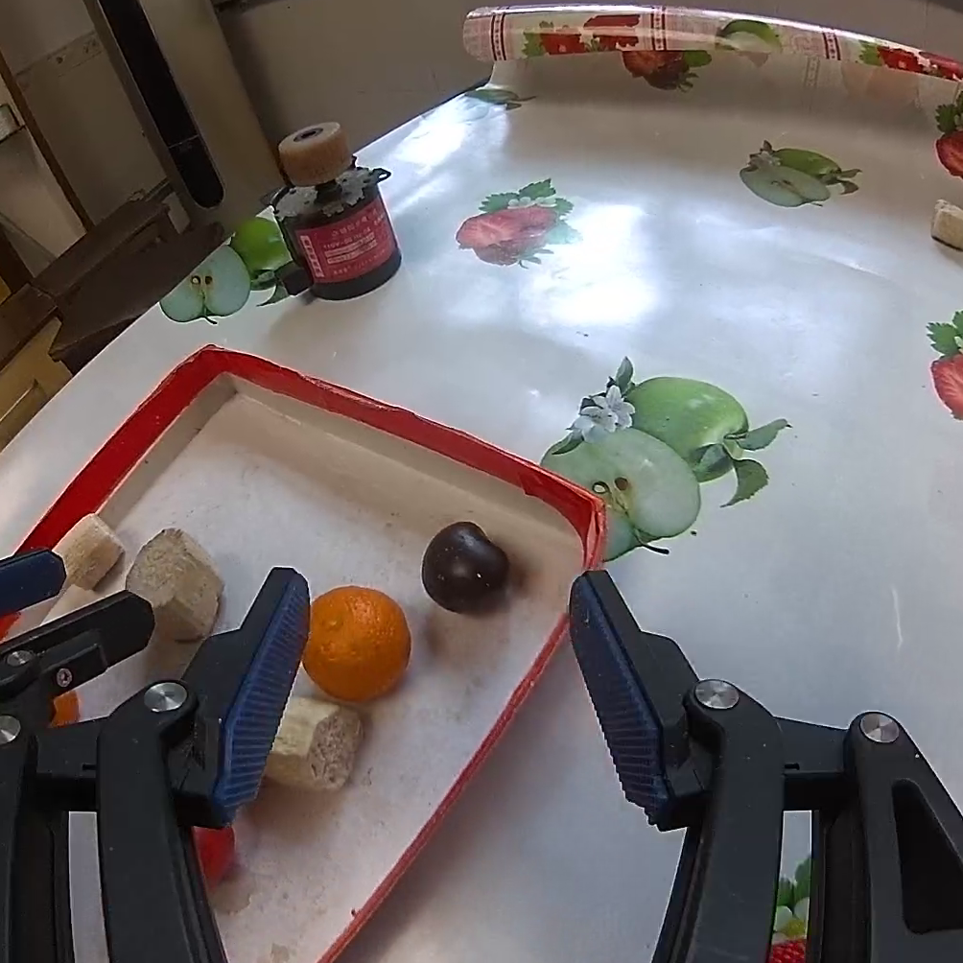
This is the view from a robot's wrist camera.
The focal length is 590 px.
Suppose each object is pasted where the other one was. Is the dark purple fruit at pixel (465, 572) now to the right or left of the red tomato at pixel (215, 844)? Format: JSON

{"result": "left"}

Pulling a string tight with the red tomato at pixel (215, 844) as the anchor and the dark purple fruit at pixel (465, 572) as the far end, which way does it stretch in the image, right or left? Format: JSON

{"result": "right"}

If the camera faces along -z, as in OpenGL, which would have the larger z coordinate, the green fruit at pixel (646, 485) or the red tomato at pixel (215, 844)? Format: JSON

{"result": "the red tomato"}

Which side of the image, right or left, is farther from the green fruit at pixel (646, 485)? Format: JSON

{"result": "left"}

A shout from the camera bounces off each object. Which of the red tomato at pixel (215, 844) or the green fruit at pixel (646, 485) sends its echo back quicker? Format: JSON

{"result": "the red tomato"}

